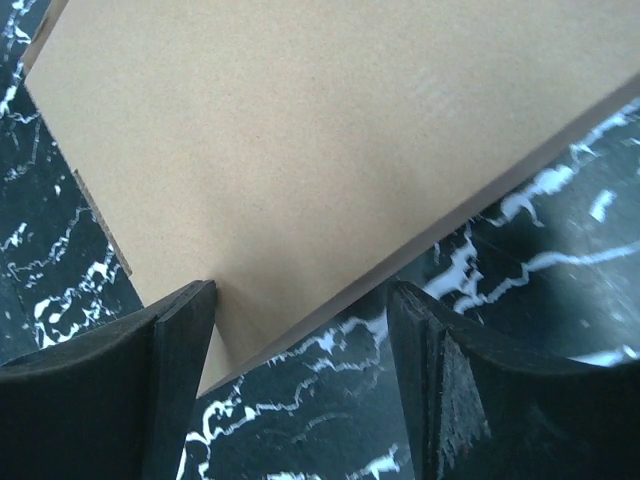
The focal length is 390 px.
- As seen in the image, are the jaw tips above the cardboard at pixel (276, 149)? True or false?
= False
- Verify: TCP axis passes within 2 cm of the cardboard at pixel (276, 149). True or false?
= False
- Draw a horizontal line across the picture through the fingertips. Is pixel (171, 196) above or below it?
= Above
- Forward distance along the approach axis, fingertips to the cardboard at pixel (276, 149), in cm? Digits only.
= 3.7
